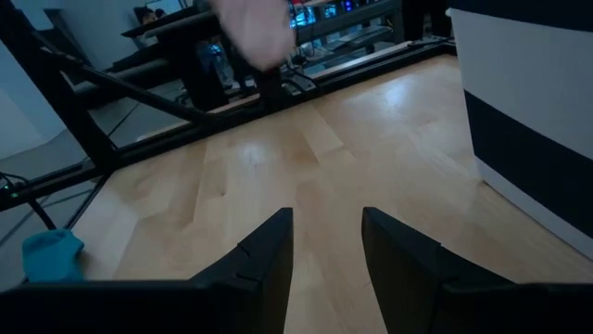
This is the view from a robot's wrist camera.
In this image, is the spot at pixel (512,126) over 28 cm away from the camera? Answer: No
the spot at pixel (408,189) further from lens than the spot at pixel (296,84) Answer: No
How far away from the viewer does the spot at pixel (409,110) sit? Roughly is fine. Use a full sentence. Answer: The estimated depth of the spot at pixel (409,110) from the camera is 46 cm.
Work out how far the spot at pixel (345,252) is from the camera's viewpoint. Roughly is fine. Use a full sentence. Answer: The camera sees the spot at pixel (345,252) at a depth of 26 cm.
distance from camera to the spot at pixel (4,138)? Roughly is fine. Use a full sentence. Answer: The range from the camera to the spot at pixel (4,138) is 353 cm.
What's the range from the camera to the spot at pixel (20,150)? Roughly is fine. Use a full sentence. Answer: Along the camera's viewing axis, the spot at pixel (20,150) is 364 cm out.
If you stretched a string from the spot at pixel (4,138) straight to the spot at pixel (345,252), how long would it be? Roughly is fine. Use a full sentence. Answer: The straight-line distance between the spot at pixel (4,138) and the spot at pixel (345,252) is 483 cm.
